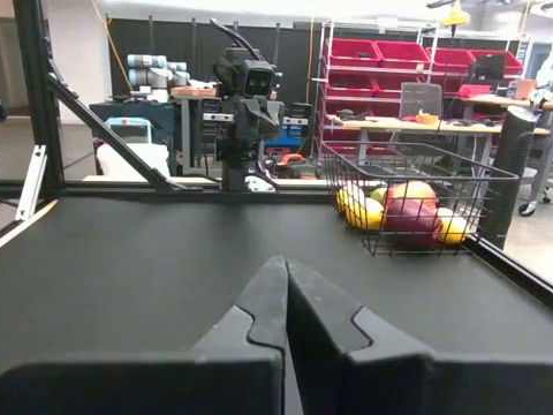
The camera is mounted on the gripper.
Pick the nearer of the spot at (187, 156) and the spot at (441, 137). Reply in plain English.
The spot at (187, 156) is in front.
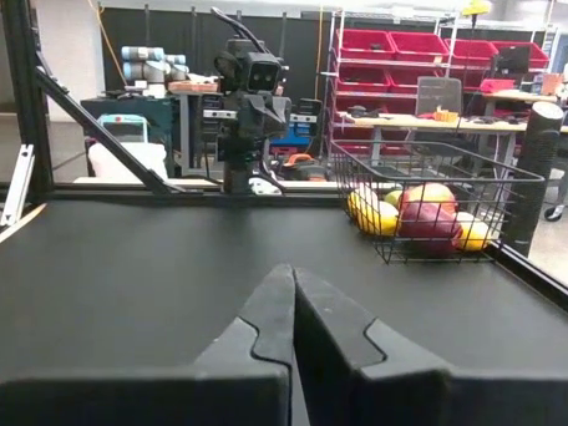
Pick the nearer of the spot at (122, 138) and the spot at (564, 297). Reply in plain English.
The spot at (564, 297) is in front.
